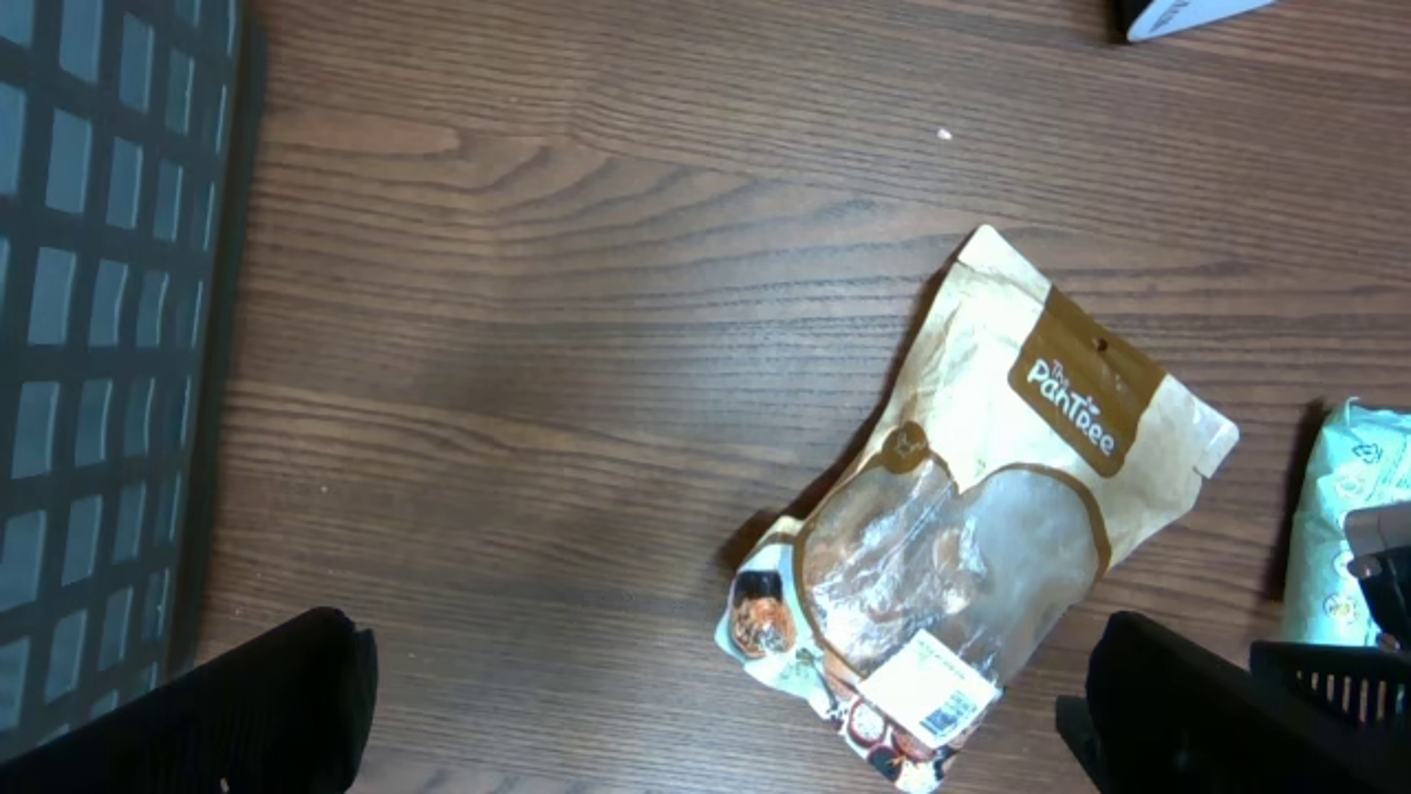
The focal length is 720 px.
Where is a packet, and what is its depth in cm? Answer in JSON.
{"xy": [1046, 448], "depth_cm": 30.8}
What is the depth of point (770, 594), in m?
0.295
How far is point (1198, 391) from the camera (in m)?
0.342
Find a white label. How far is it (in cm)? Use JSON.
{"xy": [922, 687], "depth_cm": 30.4}
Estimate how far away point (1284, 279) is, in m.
0.344
